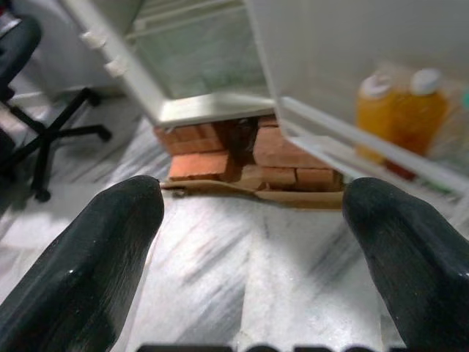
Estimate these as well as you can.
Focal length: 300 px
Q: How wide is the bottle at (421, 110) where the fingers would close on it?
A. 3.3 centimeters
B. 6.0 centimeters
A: B. 6.0 centimeters
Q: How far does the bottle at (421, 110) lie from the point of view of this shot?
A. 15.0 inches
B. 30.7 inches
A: A. 15.0 inches
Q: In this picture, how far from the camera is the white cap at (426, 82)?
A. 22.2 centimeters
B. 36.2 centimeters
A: B. 36.2 centimeters
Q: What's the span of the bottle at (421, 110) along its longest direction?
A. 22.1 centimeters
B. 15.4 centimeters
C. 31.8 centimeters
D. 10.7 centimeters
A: D. 10.7 centimeters
